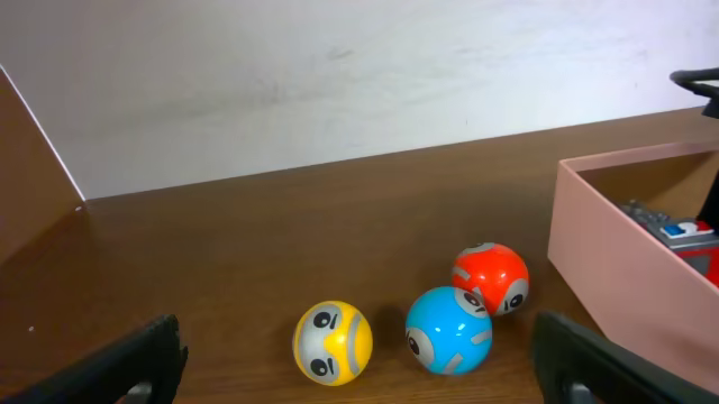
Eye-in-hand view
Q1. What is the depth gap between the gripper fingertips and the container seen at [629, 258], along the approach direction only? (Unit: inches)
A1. The gripper's remaining advance to be level with the container seen at [629, 258] is 4.8 in.

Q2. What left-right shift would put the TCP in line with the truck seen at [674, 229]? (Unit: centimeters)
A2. The left/right displacement of the truck seen at [674, 229] relative to the tool tip is 22.3 cm right.

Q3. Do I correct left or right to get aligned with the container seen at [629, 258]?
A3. With respect to the fingers, the container seen at [629, 258] is located on the right.

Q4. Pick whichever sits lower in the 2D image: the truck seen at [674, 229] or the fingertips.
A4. The fingertips are lower in the 2D image.

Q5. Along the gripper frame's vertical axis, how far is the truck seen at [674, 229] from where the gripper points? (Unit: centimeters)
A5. For the arm to point straight at the truck seen at [674, 229], its up/down shift in the tool frame is 5.8 cm down.

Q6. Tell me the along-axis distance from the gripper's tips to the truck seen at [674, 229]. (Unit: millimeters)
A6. The truck seen at [674, 229] lies ahead of the gripper tips, along the gripper axis, by 152 mm.

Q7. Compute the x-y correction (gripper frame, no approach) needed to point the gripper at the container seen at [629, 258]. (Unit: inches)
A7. The sideways and vertical offset from the gripper's axis to the container seen at [629, 258] is 6.8 in right and 2.4 in down.

